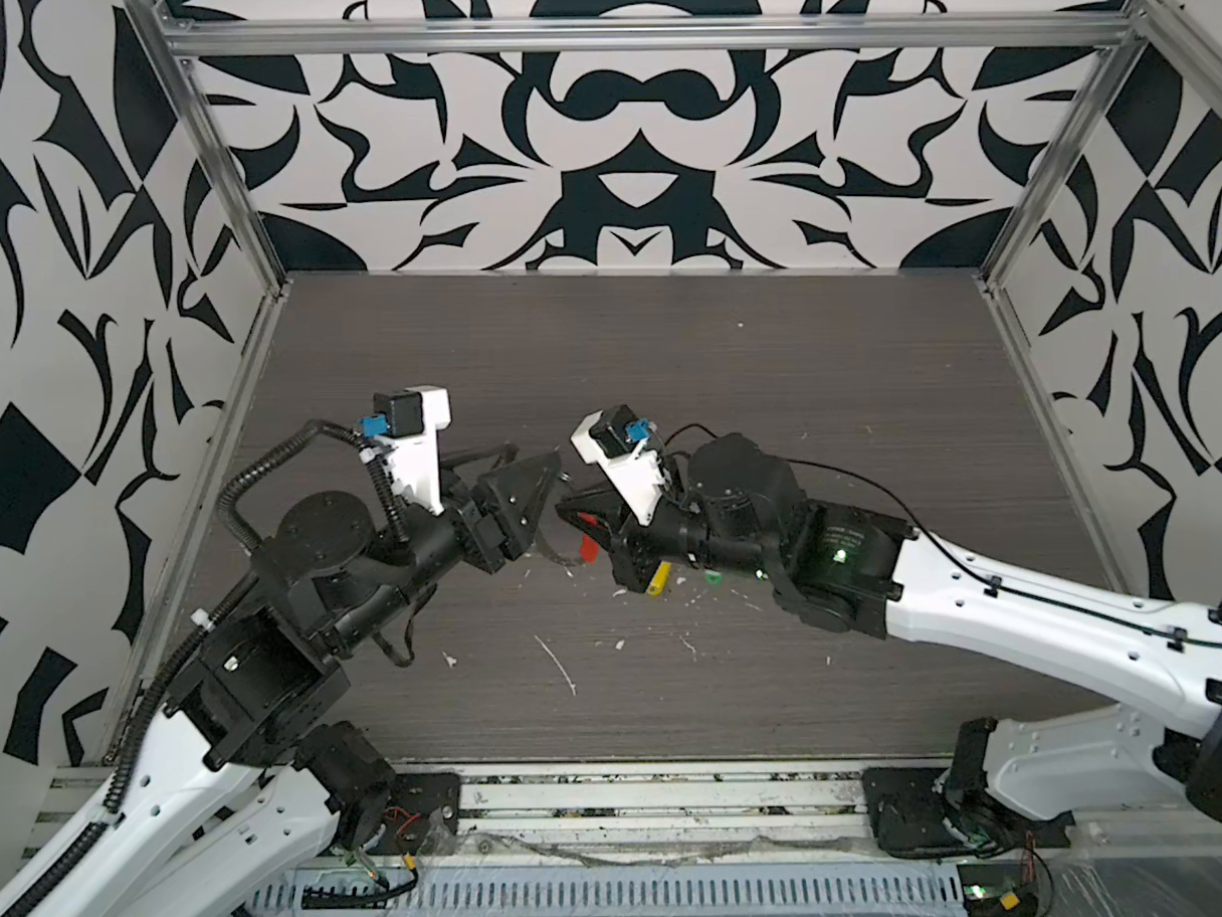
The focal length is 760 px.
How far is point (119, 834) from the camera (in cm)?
43.5
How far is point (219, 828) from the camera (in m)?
0.583
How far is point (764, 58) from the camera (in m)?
0.999
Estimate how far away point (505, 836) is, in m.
0.739
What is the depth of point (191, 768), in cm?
44.9
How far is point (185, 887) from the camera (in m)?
0.541
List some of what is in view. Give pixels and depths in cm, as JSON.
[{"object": "aluminium base rail", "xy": [519, 815], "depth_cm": 76.3}, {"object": "white slotted cable duct", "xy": [896, 888], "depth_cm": 71.6}]
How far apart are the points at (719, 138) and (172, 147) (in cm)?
73.8
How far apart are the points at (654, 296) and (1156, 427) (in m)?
0.684
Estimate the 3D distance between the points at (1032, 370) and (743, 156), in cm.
55.6
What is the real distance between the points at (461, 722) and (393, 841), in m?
0.121
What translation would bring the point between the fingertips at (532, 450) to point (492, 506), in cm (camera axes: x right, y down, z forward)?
-2.4, 3.3, -6.3
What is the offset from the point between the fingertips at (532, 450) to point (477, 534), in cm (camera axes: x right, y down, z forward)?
-3.1, 4.9, -8.9
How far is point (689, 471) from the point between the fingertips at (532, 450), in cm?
15.8
